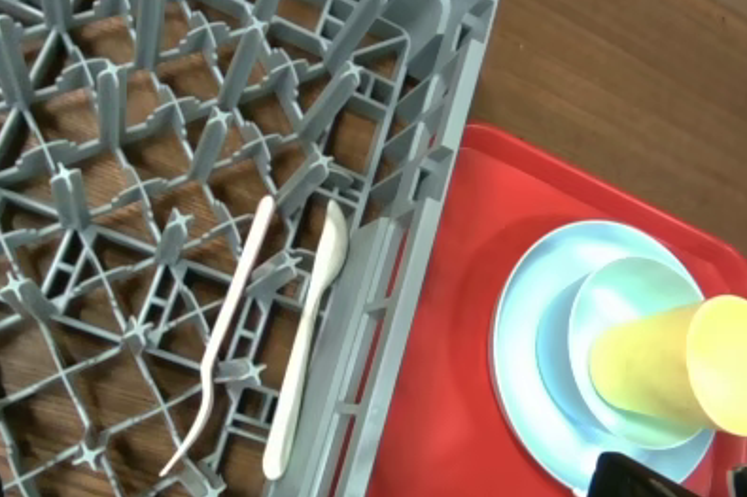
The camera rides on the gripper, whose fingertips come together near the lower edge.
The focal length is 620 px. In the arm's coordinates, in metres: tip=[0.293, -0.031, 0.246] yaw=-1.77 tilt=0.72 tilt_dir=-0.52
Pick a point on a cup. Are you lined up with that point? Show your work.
Cup: at (691, 371)
Going straight down, the gripper lands at: (164, 425)
Offset right in the image ≈ 0.273 m
Offset up in the image ≈ 0.032 m
Image right, in the arm's axes = (cos(yaw), sin(yaw)) = (cos(-1.77), sin(-1.77)) = (-0.198, -0.980)
Image up, in the arm's axes = (-sin(yaw), cos(yaw)) = (0.980, -0.198)
Move = offset right × image right + offset up × image up = 0.273 × (-0.198, -0.980) + 0.032 × (0.980, -0.198) = (-0.023, -0.274) m
Target = tip + move = (0.293, -0.031) + (-0.023, -0.274) = (0.270, -0.305) m
Distance to move = √((-0.023)² + (-0.274)²) = 0.275 m
Lined up (within 0.02 m)? 0.275 ≥ 0.02, so no
